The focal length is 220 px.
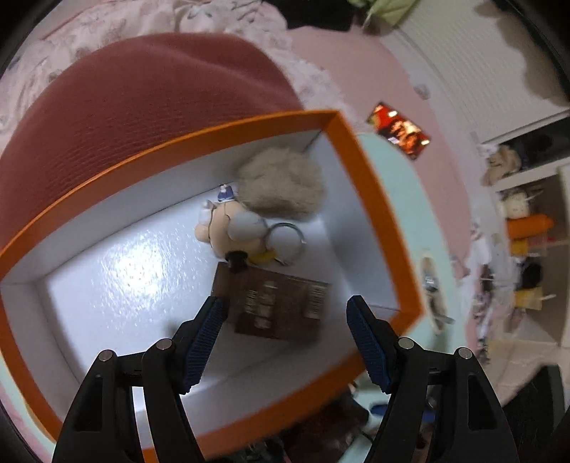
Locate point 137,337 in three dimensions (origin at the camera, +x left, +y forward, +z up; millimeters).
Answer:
(90, 103, -58)

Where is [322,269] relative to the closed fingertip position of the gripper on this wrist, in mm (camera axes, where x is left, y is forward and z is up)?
(-26, 20, 16)

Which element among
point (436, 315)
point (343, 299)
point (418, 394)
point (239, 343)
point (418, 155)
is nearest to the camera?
point (418, 394)

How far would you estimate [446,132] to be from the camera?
0.547 metres

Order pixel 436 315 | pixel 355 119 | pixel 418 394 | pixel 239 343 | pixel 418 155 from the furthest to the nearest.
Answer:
1. pixel 418 155
2. pixel 355 119
3. pixel 436 315
4. pixel 239 343
5. pixel 418 394

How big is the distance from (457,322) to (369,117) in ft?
1.361

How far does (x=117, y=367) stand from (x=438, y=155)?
0.731 m

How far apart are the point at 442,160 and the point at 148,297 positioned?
718 mm

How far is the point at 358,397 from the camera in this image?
0.145 m

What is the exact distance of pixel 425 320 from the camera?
0.178 meters

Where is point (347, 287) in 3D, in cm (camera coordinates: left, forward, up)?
(-4.5, 15.5, -3.3)

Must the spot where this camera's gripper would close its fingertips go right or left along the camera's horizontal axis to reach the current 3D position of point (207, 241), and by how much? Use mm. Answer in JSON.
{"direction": "left", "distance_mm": 45}

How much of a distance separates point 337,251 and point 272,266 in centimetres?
4.8

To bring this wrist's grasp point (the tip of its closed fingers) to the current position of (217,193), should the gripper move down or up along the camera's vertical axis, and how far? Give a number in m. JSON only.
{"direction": "up", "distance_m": 0.065}

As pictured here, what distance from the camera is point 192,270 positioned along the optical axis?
0.393 feet

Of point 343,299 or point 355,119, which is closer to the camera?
point 343,299

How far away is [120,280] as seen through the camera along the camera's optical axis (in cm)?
10.5

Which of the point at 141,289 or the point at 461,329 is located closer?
the point at 141,289

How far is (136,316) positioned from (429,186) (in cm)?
58.0

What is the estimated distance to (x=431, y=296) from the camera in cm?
18.4

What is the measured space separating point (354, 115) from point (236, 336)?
1.394 ft

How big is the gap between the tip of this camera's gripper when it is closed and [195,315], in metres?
0.055

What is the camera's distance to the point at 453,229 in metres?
0.460

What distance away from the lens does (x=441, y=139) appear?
515 millimetres

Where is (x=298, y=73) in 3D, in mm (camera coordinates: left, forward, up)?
(-22, 293, 287)

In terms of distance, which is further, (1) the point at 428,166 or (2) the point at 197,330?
(1) the point at 428,166

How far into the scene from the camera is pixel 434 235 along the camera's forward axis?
19.5cm
